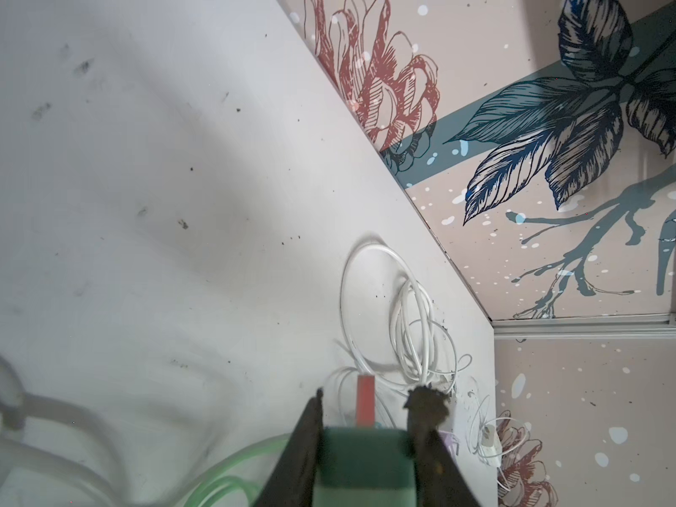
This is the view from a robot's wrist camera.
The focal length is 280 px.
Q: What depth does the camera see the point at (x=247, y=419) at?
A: Looks like 0.220 meters.
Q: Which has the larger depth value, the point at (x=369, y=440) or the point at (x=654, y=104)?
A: The point at (x=654, y=104).
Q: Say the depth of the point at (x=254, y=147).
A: Depth: 0.261 meters.
